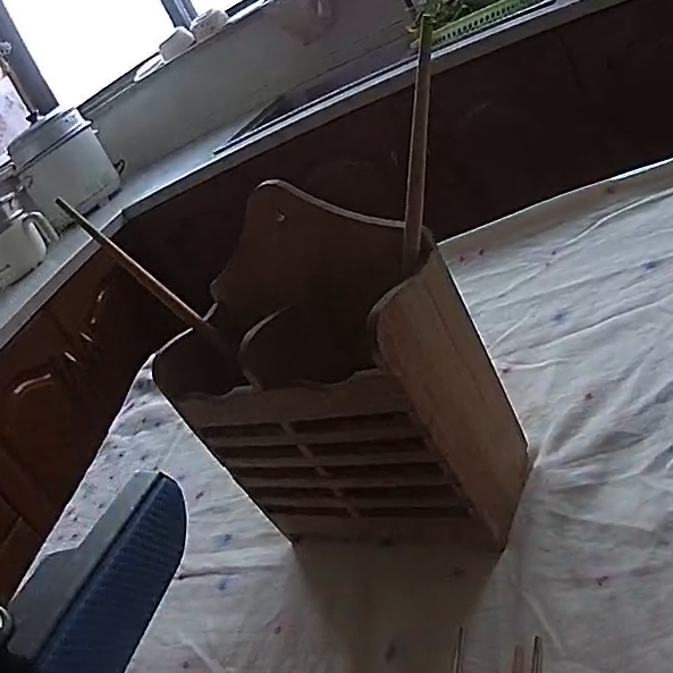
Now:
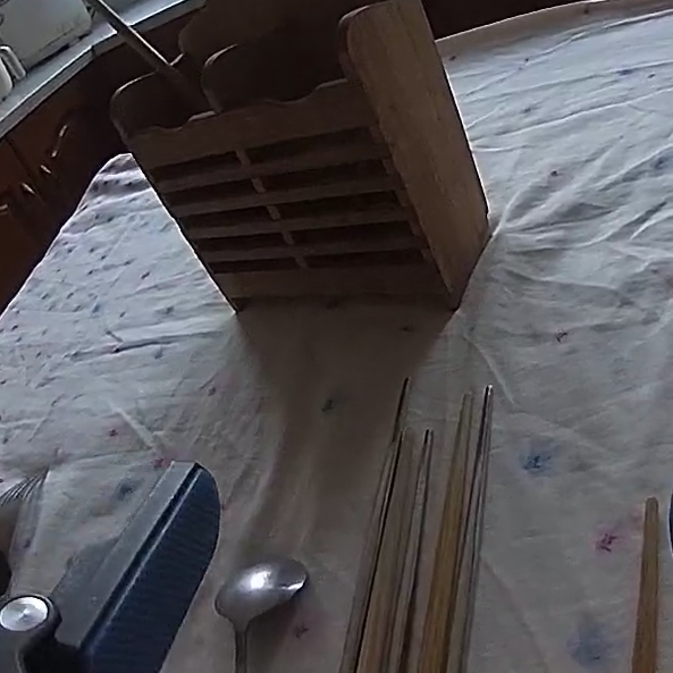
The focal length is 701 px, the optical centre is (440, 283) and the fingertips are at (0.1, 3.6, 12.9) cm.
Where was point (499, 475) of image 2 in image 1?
out of view
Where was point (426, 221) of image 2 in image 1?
[468, 484]
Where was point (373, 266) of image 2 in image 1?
[421, 517]
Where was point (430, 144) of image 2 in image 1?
[466, 408]
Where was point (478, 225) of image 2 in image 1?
[518, 464]
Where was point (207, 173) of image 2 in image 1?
[254, 436]
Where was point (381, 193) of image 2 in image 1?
[423, 463]
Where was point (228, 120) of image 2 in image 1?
[270, 398]
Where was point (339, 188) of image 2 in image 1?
[383, 458]
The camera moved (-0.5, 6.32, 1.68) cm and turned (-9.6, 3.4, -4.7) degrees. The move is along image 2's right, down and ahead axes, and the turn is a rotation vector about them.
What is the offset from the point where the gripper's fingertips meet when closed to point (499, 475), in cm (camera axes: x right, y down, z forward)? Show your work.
Match in image 1: out of view, so can't triangulate
Estimated depth ≈ 23.8 cm
Right of the camera ≈ 2.0 cm
Down from the camera ≈ 6.7 cm
Offset = (right, down, depth) − fingertips = (2.0, 6.7, 23.8) − (0.1, 3.6, 12.9) = (1.9, 3.1, 10.9) cm
Between the fingers? no
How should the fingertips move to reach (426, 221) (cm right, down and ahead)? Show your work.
Match in image 1: (468, 484)
Lens distortion: small
Corrected for the turn = (468, 484) rotated by (9.6, -3.4, 4.7) degrees = (415, 362)
Disparity in y = 362 − 221 = 141 px
Pixels from centre = 362 − 283 = 79 px
Depth = (focal length × move down − pixels from centre × move ahead) / disparity = (701 × 6.32 − 79 × 1.68) / 141 = (4430.32 − 132.72) / 141 = 4297.6 / 141 = 30.5 cm
Right of the camera = (x − centre x) × depth / focal length = (426 − 440) × 30.5 / 701 = -0.6 cm
Down from the camera = (y − centre y) × depth / focal length = (221 − 283) × 30.5 / 701 = -2.7 cm
Offset = (right, down, depth) − fingertips = (-0.6, -2.7, 30.5) − (0.1, 3.6, 12.9) = (-0.7, -6.3, 17.6) cm
Between the fingers? no
